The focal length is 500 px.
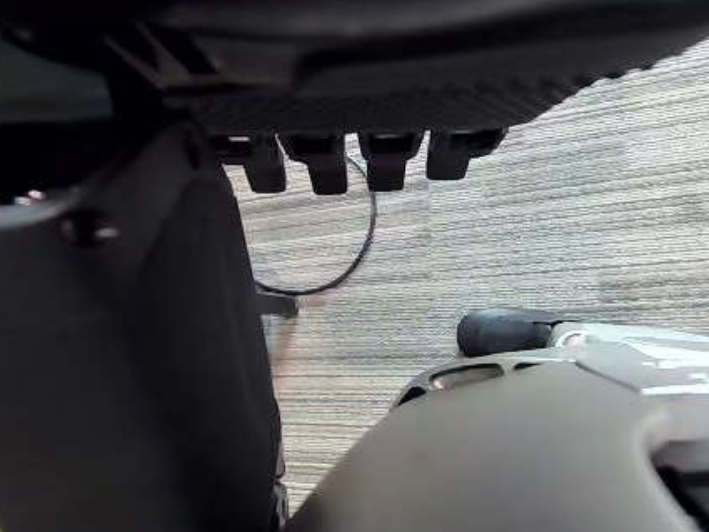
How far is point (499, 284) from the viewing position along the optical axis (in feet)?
1.88

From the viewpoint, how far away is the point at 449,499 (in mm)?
63

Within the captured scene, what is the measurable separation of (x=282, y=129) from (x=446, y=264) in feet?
1.78

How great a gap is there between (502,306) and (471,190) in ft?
0.46

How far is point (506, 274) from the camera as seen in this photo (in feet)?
1.88

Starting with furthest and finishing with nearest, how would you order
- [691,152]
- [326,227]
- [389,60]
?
1. [326,227]
2. [691,152]
3. [389,60]

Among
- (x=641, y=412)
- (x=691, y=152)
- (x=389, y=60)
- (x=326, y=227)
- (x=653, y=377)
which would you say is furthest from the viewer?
(x=326, y=227)

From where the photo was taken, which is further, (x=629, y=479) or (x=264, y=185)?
(x=264, y=185)

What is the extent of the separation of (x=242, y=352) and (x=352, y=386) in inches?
22.44

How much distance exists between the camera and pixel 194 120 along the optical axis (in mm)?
58

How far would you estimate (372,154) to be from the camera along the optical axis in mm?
105

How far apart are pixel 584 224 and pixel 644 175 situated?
2.97 inches

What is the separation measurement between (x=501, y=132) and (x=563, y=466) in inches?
2.45

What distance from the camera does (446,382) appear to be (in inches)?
4.19

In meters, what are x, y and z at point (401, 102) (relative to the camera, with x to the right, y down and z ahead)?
(0.006, -0.020, 0.062)

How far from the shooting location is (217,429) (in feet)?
0.19

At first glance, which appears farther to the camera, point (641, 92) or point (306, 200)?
point (306, 200)

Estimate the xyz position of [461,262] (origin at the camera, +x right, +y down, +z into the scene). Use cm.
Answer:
(12.4, -0.4, 59.0)

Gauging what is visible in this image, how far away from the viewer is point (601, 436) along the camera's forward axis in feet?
0.23

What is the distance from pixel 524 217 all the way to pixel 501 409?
0.53 metres

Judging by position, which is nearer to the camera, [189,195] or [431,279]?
[189,195]

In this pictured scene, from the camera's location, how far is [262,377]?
0.07 metres

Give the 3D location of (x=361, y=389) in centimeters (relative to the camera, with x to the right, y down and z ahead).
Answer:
(0.8, 15.1, 61.3)
